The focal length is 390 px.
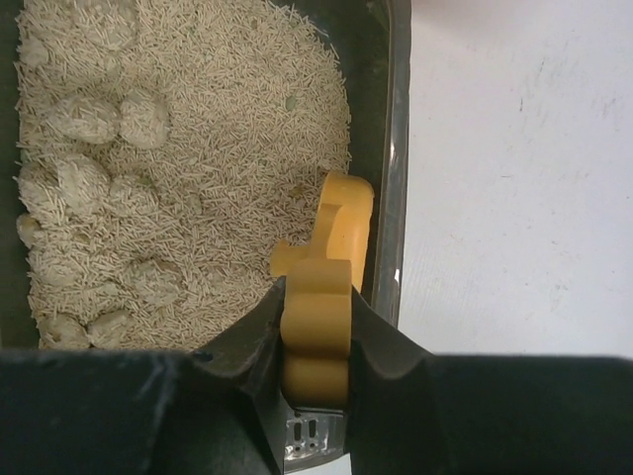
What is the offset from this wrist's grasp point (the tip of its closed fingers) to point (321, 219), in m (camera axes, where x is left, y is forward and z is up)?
(-0.003, 0.054, 0.029)

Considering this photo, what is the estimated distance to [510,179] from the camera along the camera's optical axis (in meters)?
0.368

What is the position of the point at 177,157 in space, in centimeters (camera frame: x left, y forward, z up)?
(10.2, 27.7, 5.9)

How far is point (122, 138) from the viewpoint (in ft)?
0.863

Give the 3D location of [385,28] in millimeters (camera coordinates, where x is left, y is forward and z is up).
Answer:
(-44, 248, 137)

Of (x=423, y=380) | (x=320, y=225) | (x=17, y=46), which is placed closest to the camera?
(x=423, y=380)

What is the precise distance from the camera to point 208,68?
0.921ft

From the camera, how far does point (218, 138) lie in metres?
0.285

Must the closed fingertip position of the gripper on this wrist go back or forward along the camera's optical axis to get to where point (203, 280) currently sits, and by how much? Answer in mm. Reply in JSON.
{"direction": "forward", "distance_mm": 130}

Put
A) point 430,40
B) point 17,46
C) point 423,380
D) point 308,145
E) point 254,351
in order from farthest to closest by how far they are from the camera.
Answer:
point 430,40 > point 308,145 > point 17,46 > point 254,351 > point 423,380

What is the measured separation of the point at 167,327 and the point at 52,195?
0.371 ft

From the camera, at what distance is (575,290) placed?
1.319ft

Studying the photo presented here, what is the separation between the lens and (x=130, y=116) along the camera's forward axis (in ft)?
0.827

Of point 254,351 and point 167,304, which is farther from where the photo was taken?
point 167,304

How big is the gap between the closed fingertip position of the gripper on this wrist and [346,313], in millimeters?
54

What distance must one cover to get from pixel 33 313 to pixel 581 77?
1.660 ft

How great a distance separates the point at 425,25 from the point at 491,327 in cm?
28.7

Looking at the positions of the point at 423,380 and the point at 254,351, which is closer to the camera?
the point at 423,380

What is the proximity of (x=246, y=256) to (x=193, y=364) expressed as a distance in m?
0.255

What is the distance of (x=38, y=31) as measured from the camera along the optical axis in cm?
23.2

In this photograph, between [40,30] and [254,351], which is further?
[40,30]

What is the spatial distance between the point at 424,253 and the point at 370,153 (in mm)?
123

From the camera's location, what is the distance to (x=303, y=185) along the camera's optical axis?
0.306 meters

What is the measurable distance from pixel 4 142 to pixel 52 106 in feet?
0.113

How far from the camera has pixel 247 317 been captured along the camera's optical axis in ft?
0.330

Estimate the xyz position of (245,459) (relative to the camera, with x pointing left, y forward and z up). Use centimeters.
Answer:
(1.4, 7.1, -4.1)

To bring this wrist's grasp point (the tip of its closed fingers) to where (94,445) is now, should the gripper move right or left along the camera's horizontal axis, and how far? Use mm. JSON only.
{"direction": "left", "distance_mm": 16}
